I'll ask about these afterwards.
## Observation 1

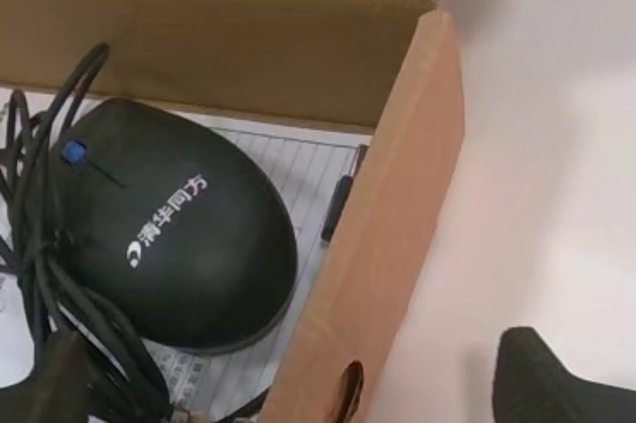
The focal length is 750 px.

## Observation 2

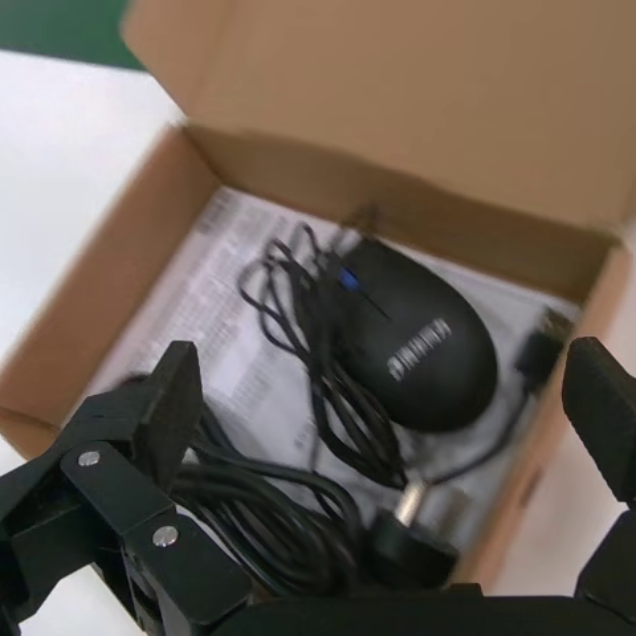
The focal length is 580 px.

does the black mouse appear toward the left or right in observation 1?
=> left
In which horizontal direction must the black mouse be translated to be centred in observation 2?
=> left
